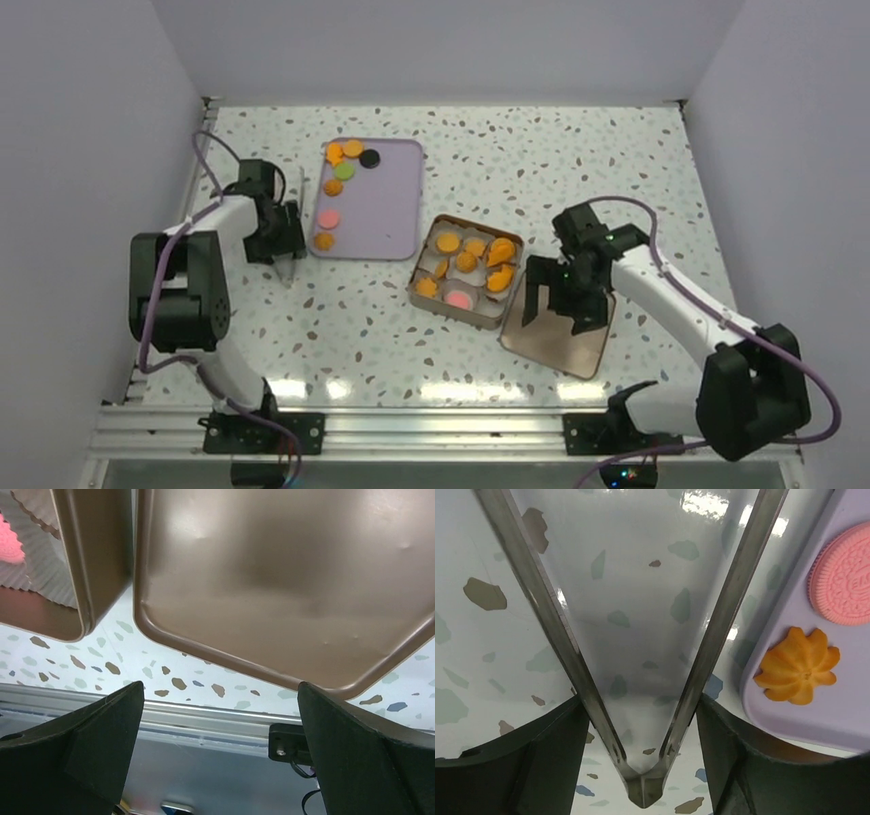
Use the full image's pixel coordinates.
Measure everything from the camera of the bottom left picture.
**Where along the depth axis is the surface at (228, 510), counting from the camera? Answer in a sentence.**
I'd estimate 144mm.

**Where along the depth axis is the surface at (268, 551), counting from the camera? Answer in a sentence.**
I'd estimate 156mm.

**Where along the depth axis is the tin at (75, 563), counting from the camera? Answer in a sentence.**
I'd estimate 121mm.

